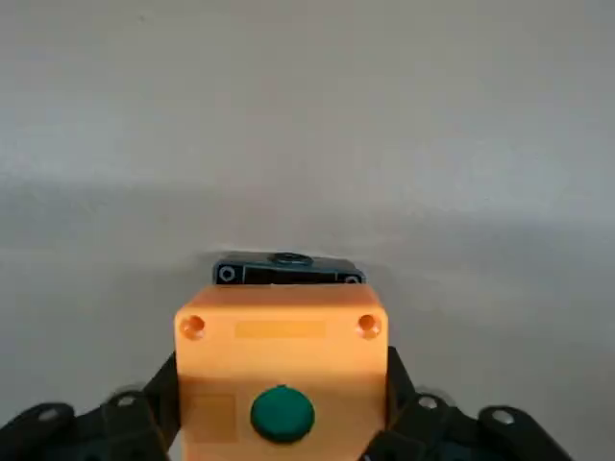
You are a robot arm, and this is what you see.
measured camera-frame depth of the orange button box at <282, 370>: 12.4 cm
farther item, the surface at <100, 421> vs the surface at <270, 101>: the surface at <270, 101>
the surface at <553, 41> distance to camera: 19.4 cm
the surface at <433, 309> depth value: 20.4 cm
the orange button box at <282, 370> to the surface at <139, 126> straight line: 14.1 cm
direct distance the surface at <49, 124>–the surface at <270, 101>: 11.1 cm
